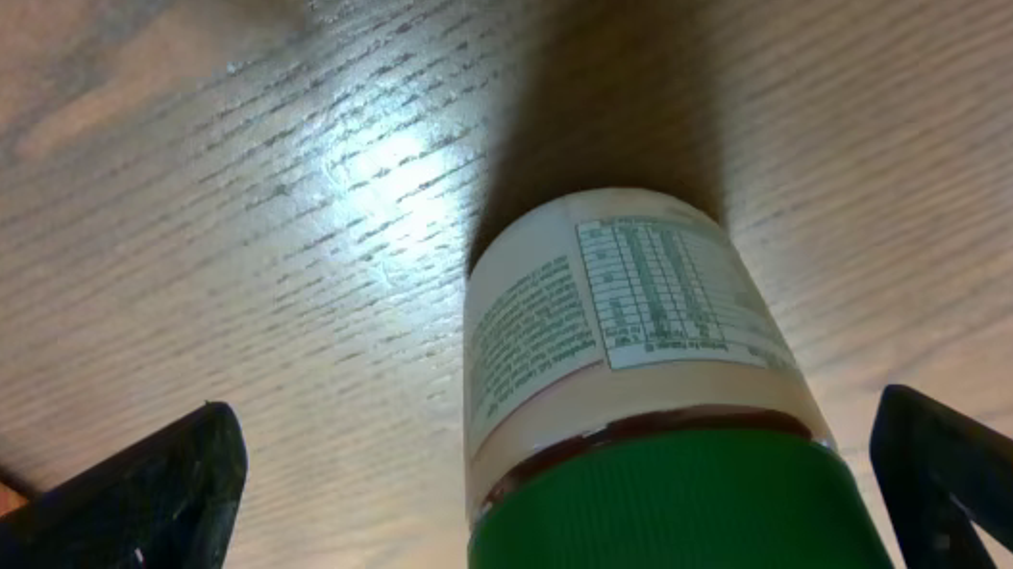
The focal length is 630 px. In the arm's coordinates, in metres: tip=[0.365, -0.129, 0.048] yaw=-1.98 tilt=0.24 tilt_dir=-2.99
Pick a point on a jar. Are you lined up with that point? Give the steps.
Jar: pixel (654, 462)
Where the gripper would land: (542, 449)
Gap right in the image ≈ 0.014 m
Gap up in the image ≈ 0.005 m, ignoring height (the point only appears below the landing spot because of the viewpoint)
Image right, in the arm's axes = (cos(yaw), sin(yaw)) = (cos(-1.98), sin(-1.98)) = (-0.398, -0.917)
Image up, in the arm's axes = (-sin(yaw), cos(yaw)) = (0.917, -0.398)
Move = gap right × image right + gap up × image up = 0.014 × (-0.398, -0.917) + 0.005 × (0.917, -0.398) = (-0.001, -0.015) m
Target = tip + move = (0.365, -0.129) + (-0.001, -0.015) = (0.364, -0.144) m
Length of the move = √((-0.001)² + (-0.015)²) = 0.015 m
Lined up (within 0.02 m)? 0.015 < 0.02, so yes
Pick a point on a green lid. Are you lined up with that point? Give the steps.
Green lid: pixel (706, 498)
Where the gripper would land: (542, 449)
Gap right in the image ≈ 0.020 m
Gap up in the image ≈ 0.005 m, ignoring height (the point only appears below the landing spot because of the viewpoint)
Image right, in the arm's axes = (cos(yaw), sin(yaw)) = (cos(-1.98), sin(-1.98)) = (-0.398, -0.917)
Image up, in the arm's axes = (-sin(yaw), cos(yaw)) = (0.917, -0.398)
Move = gap right × image right + gap up × image up = 0.020 × (-0.398, -0.917) + 0.005 × (0.917, -0.398) = (-0.003, -0.020) m
Target = tip + move = (0.365, -0.129) + (-0.003, -0.020) = (0.362, -0.149) m
Length of the move = √((-0.003)² + (-0.020)²) = 0.02022 m
Lined up (within 0.02 m)? 0.02022 ≥ 0.02, so no
